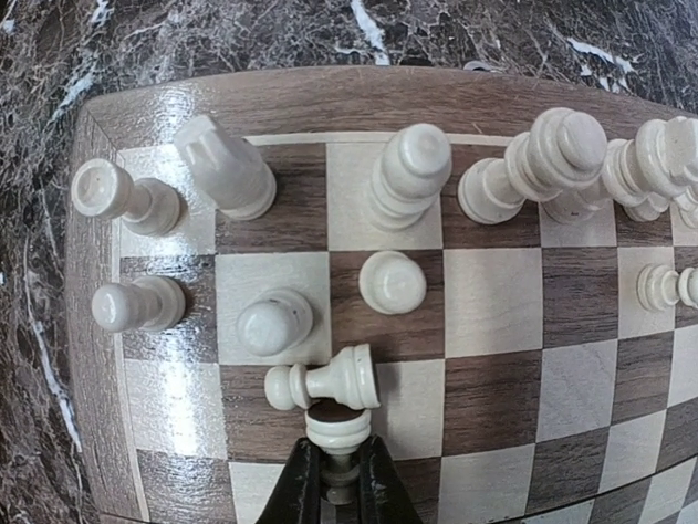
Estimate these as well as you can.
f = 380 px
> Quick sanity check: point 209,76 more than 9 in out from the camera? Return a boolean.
False
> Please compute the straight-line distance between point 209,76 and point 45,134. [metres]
0.092 m
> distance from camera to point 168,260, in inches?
3.8 in
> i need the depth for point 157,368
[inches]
3.8 in
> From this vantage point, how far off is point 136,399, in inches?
3.7 in
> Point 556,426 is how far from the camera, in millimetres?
98 mm
